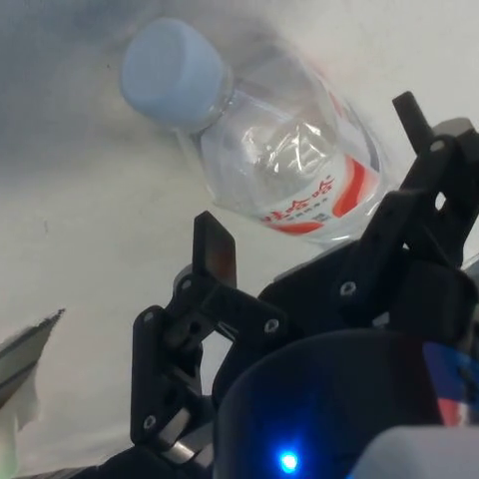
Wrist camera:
The real-world width of the white cap is close to 3.3 centimetres.
